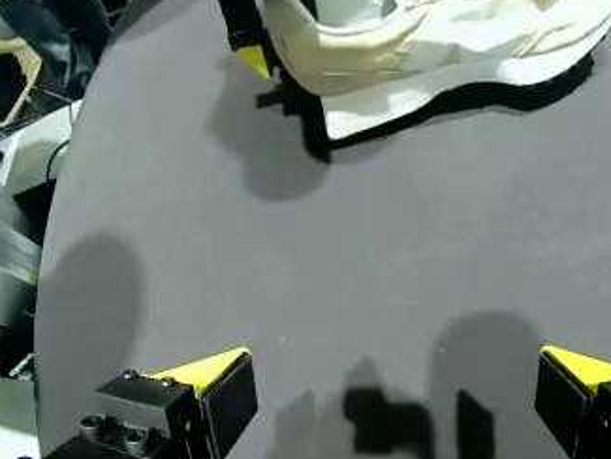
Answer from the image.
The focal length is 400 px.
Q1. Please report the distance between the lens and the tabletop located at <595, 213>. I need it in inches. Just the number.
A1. 8.8

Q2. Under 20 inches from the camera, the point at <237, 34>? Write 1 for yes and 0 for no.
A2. 1

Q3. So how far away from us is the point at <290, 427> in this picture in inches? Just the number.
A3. 8.9

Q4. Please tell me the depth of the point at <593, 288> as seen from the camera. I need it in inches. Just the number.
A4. 8.1

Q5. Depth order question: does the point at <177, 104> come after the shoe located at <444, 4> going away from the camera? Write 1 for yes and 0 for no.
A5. 1

